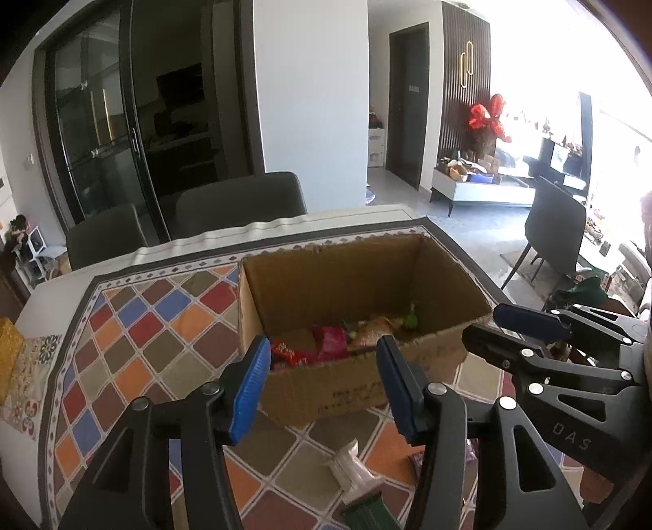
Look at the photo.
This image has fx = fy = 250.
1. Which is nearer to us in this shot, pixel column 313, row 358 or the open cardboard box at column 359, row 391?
open cardboard box at column 359, row 391
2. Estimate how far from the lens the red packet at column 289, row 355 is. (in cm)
30.1
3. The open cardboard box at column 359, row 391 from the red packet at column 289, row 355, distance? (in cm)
11.2
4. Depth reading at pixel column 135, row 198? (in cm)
125.5
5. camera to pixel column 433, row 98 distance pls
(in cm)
186.5
